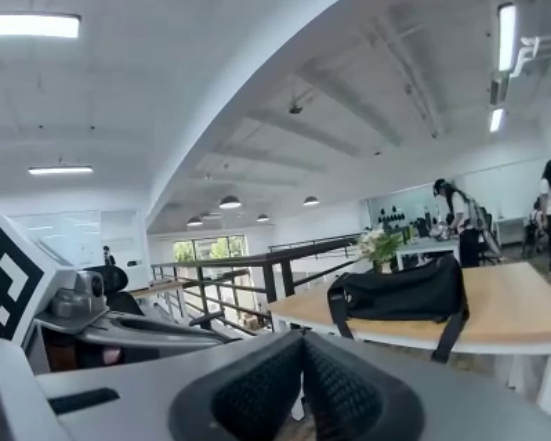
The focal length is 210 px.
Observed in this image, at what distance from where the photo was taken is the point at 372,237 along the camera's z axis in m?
0.912

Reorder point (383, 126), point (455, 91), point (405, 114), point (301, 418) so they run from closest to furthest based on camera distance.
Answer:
point (301, 418)
point (455, 91)
point (405, 114)
point (383, 126)

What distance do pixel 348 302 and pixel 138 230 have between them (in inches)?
224.14

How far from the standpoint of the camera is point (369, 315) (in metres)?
0.619

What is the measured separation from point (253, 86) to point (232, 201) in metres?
4.005

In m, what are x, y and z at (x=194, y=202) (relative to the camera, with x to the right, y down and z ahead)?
(-2.624, -0.586, 6.590)

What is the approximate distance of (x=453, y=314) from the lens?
1.431 feet

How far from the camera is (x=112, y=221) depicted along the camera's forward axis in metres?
4.849

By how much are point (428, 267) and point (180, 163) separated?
8.676 feet

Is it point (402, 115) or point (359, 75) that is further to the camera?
point (402, 115)

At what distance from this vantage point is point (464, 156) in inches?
167.80

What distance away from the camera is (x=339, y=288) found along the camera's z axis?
28.08 inches

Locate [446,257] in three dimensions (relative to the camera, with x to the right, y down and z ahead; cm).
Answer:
(53.8, 11.4, 52.2)

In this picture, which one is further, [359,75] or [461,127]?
[461,127]

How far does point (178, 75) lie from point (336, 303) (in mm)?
2912

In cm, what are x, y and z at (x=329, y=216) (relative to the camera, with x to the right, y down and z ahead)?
(174.4, -14.4, 660.4)

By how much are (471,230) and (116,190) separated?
6974mm

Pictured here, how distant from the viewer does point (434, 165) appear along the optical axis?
16.292 ft

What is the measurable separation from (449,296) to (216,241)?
21.762ft

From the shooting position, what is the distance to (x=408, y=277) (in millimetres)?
583

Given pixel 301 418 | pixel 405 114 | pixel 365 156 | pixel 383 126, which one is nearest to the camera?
pixel 301 418

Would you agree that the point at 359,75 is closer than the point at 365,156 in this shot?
Yes

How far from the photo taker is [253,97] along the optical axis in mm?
1451
